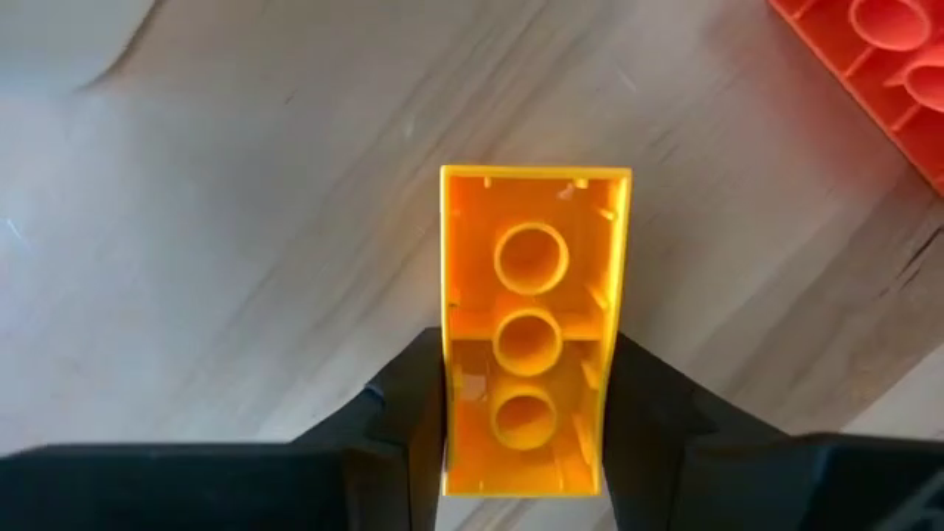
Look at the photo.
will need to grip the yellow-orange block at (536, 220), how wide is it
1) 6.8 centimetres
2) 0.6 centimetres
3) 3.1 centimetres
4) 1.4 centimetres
3
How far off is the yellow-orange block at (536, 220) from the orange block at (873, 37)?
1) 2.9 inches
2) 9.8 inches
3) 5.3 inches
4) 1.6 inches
1
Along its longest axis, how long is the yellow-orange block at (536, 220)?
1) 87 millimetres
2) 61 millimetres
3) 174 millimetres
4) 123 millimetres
2
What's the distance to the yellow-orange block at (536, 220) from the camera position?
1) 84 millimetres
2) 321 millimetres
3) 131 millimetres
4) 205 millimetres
1
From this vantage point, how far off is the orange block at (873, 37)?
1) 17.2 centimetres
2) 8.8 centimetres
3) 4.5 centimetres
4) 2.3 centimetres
2
